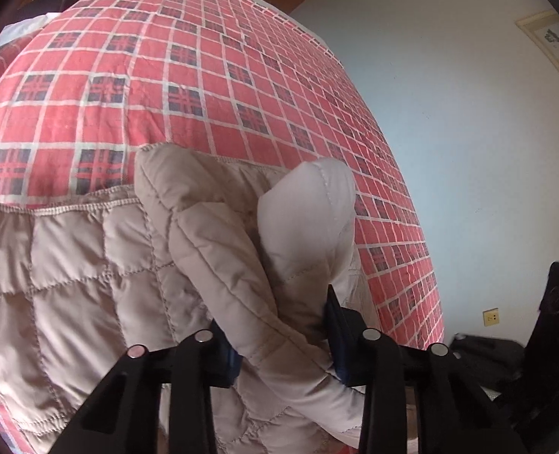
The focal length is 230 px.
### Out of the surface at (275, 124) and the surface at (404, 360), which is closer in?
surface at (404, 360)

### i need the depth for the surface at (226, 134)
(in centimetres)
23.8

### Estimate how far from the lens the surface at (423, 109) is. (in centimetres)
96.6

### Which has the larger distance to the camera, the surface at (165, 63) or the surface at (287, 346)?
surface at (165, 63)

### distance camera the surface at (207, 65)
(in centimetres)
25.6

